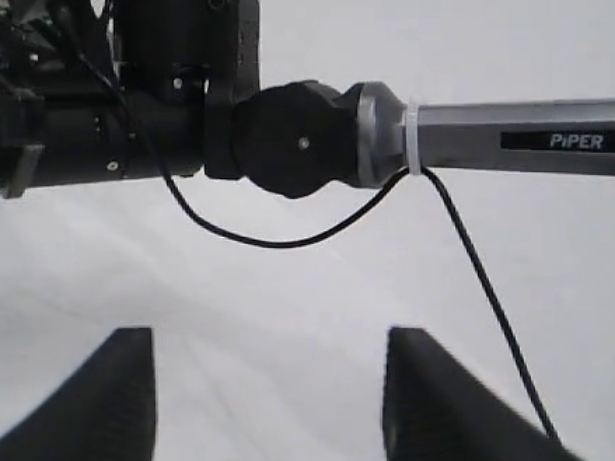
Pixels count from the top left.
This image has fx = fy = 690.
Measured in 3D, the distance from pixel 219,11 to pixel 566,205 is 48.9 centimetres.
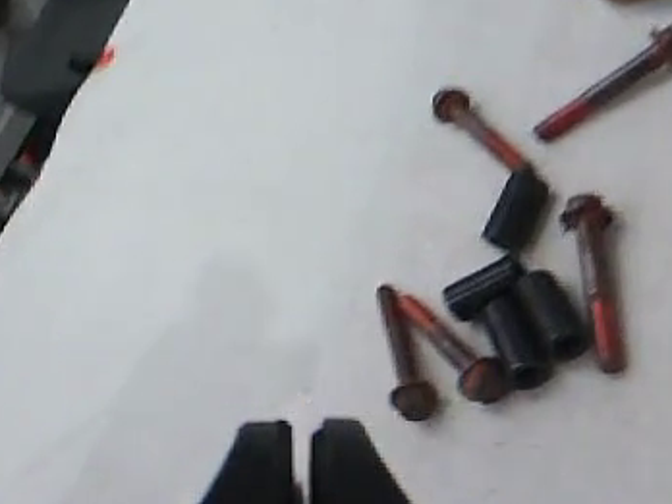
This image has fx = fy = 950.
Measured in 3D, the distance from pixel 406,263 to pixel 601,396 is 12.9 centimetres.
